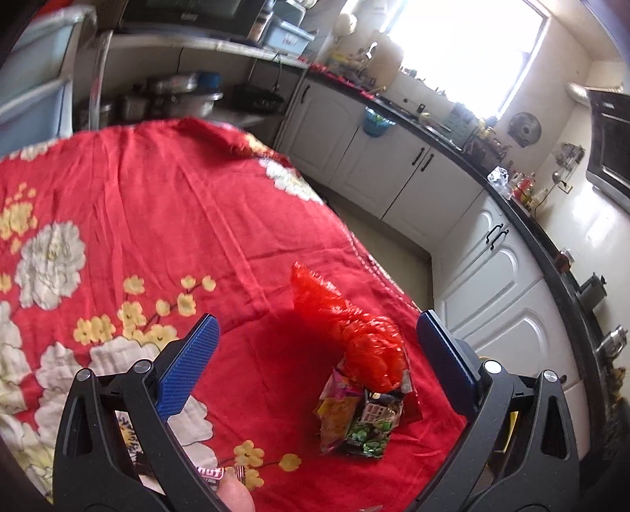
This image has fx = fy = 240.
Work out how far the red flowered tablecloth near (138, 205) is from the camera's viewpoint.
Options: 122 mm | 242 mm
242 mm

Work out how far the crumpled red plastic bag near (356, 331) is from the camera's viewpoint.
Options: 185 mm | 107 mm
185 mm

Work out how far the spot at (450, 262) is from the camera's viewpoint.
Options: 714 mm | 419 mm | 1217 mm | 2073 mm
1217 mm

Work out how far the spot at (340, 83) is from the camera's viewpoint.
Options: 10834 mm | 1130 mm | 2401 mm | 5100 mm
1130 mm

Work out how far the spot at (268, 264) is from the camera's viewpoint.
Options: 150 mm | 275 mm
275 mm

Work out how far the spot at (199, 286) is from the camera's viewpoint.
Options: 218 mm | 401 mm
218 mm

